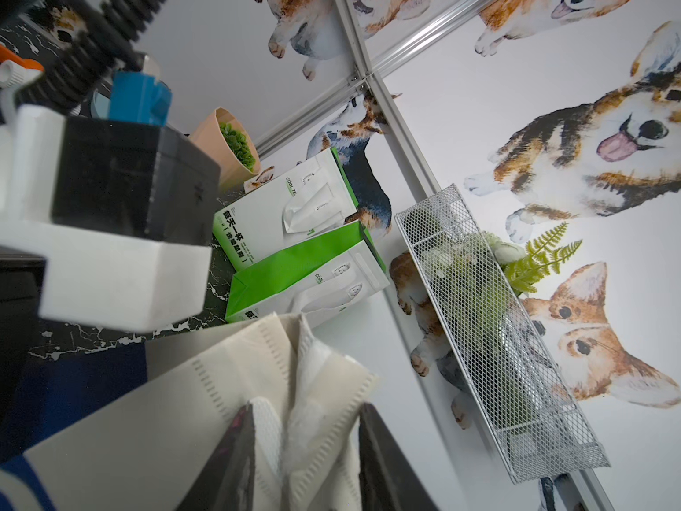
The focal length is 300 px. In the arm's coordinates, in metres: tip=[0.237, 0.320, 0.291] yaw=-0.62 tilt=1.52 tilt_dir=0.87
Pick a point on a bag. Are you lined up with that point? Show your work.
Bag: at (304, 203)
Spot straight below the gripper: (310, 419)
Error right in the picture ≈ 0.096 m (measured in the arm's xy plane; from this camera angle, the point appears left of the landing spot)
Error up in the picture ≈ 0.427 m
Picture right, in the arm's axes = (cos(yaw), sin(yaw)) = (cos(-0.62), sin(-0.62)) = (0.814, -0.581)
Picture up, in the arm's axes = (-sin(yaw), cos(yaw)) = (0.581, 0.814)
Move = error right × picture right + error up × picture up = 0.096 × (0.814, -0.581) + 0.427 × (0.581, 0.814) = (0.326, 0.292) m
Target = tip + move = (0.237, 0.320) + (0.326, 0.292) = (0.563, 0.612) m
Length of the move = √(0.326² + 0.292²) = 0.438 m
Lined up (within 0.02 m)? 0.438 ≥ 0.02, so no
